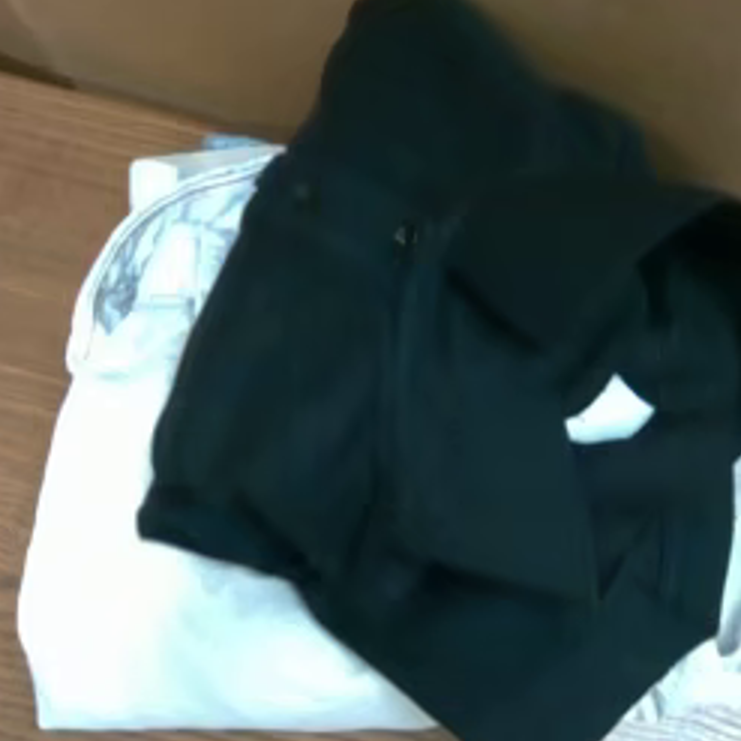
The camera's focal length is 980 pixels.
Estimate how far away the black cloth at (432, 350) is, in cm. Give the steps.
True size ≈ 21.3 cm
Opposite edges: (244, 225), (728, 548)
Size in pixels = √((728 − 244)² + (548 − 225)²) = 582 px
Depth = focal length × true size / size in pixels = 980 × 21.3 / 582 = 35.9 cm
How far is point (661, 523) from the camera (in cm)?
35.6
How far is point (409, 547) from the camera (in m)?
0.325
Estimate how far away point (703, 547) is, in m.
0.361
